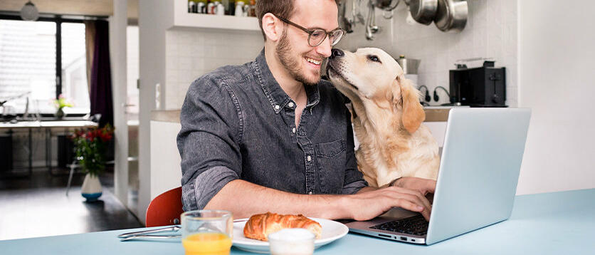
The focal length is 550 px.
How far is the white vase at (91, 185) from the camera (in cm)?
597.3
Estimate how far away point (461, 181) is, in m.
0.96
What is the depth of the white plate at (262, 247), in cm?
87.3
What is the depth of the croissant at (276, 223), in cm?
84.5
